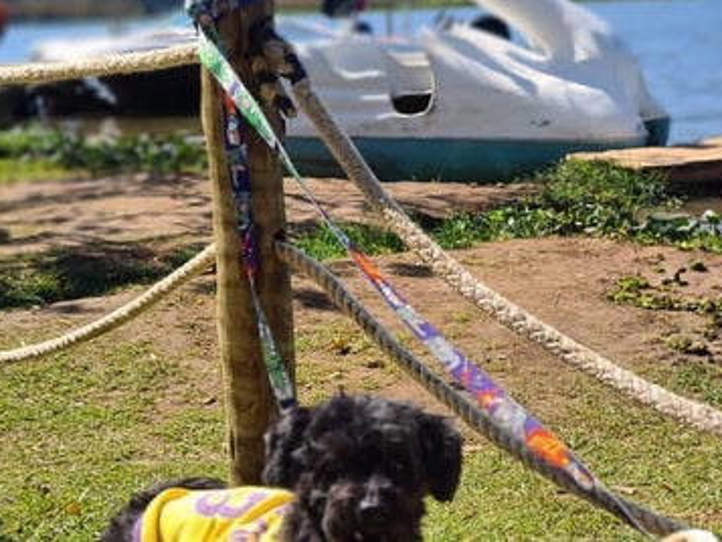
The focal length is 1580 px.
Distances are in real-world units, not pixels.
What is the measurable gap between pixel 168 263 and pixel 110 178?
5.75m

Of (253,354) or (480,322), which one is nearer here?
(253,354)

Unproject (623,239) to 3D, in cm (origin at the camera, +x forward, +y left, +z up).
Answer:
(892, -150, 18)

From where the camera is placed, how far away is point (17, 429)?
629cm

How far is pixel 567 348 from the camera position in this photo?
3405 mm

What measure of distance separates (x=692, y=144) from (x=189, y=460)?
7999mm

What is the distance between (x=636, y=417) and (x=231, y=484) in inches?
88.9

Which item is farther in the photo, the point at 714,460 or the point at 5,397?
the point at 5,397

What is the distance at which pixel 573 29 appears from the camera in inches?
470

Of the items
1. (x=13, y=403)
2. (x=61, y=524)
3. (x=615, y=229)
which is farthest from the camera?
(x=615, y=229)

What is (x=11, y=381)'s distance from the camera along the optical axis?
273 inches

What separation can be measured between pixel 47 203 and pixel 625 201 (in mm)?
5896

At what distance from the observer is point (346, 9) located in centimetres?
2113

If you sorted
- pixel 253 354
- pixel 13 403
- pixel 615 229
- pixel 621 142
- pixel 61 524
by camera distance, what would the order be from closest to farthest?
pixel 253 354, pixel 61 524, pixel 13 403, pixel 615 229, pixel 621 142

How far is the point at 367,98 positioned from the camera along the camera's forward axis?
38.6ft

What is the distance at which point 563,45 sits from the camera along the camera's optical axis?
38.8 feet

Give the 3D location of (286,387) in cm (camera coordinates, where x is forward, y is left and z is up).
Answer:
(392, 18, -29)

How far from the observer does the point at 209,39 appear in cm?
391

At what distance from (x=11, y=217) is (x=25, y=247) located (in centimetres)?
237

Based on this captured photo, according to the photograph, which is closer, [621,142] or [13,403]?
[13,403]

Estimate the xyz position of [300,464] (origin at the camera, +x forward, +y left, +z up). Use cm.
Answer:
(343, 13, -42)

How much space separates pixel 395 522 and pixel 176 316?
449 cm

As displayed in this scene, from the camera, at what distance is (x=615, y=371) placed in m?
3.33
